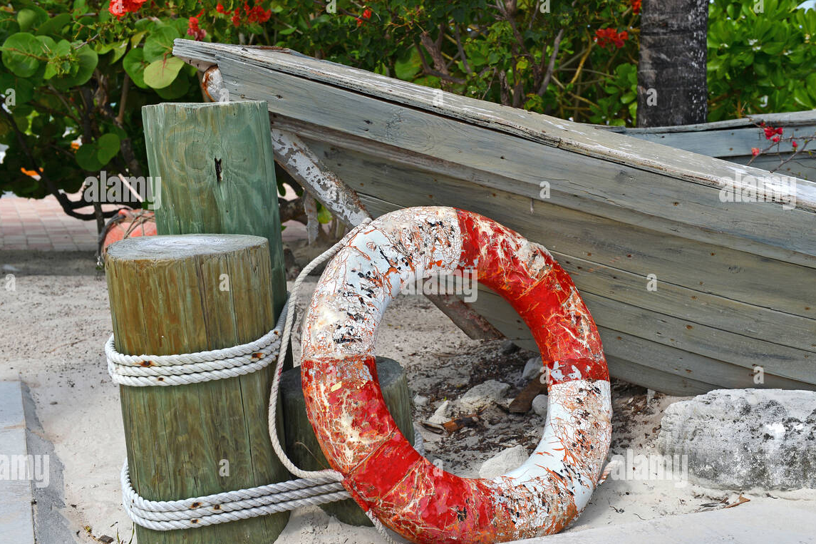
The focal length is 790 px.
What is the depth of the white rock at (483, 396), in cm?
374.2
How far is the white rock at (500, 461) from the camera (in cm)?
294.3
